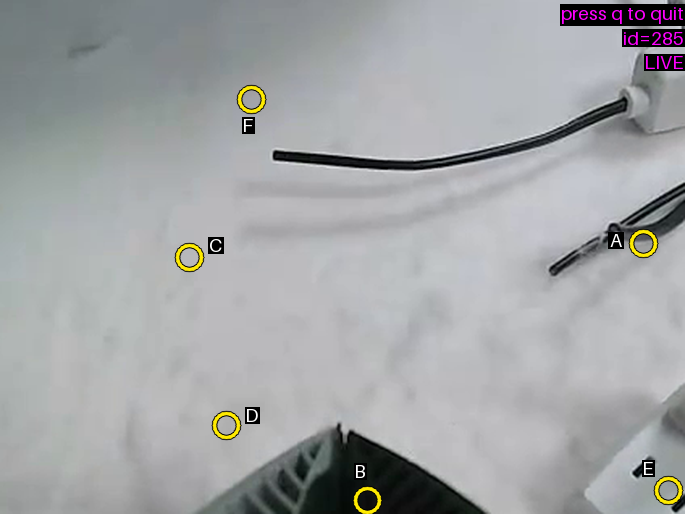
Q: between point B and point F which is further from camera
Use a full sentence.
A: Given point B and point F, the farther one from the lens is point F.
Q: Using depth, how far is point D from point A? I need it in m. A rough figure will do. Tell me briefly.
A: Point D and point A are 0.13 metres apart.
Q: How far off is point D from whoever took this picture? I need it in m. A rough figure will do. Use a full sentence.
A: Relative to the camera, point D sits at a depth of 0.19 metres.
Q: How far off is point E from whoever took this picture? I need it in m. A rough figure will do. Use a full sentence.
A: In camera coordinates, point E has a depth of 0.16 metres.
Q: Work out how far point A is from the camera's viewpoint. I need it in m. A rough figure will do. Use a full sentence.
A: From where the picture was taken, point A is about 0.20 metres away.
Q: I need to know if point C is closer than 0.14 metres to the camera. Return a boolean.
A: false
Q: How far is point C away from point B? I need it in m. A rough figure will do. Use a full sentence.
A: The segment joining point C and point B has a length of 0.13 metres.
